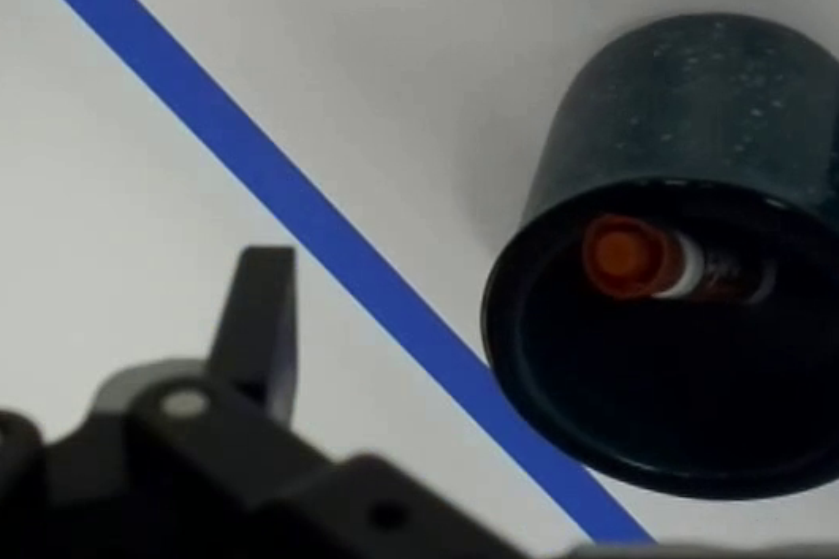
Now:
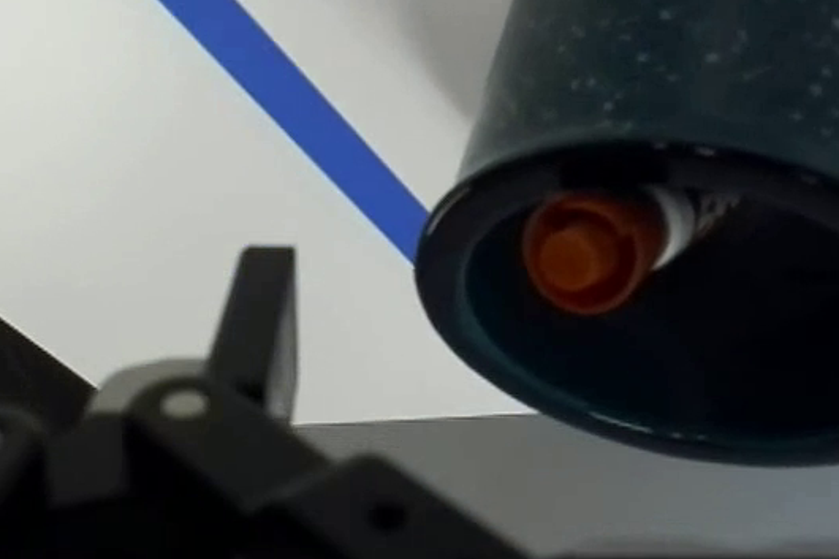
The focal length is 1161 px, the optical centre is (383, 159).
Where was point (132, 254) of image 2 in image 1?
hidden
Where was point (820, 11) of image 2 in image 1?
[741, 105]
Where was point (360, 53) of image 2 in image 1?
[438, 243]
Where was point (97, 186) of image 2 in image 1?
hidden
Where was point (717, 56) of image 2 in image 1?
[670, 133]
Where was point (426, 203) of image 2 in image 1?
hidden
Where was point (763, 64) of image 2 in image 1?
[702, 134]
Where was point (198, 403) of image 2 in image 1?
on the gripper
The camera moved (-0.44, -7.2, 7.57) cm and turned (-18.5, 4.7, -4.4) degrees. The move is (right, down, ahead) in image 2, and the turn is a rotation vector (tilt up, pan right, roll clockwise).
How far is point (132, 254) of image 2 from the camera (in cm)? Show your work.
Same point in image 1: hidden, so can't triangulate
Estimated depth ~ 45.3 cm
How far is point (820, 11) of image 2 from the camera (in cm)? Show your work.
Same point in image 1: (741, 105)
Lens distortion: small
Corrected for the turn = (741, 105) rotated by (18.5, -4.7, 4.4) degrees = (676, -258)
Parallax in y = -258 - 11 = -269 px
Pixels from centre = -258 - 159 = -417 px
Depth = (focal length * move down - pixels from centre * move ahead) / parallax = (1161 * (-7.2) - (-417) * 7.57) / (-269) = (-8359.2 - (-3156.69)) / (-269) = -5202.51 / (-269) = 19.3 cm
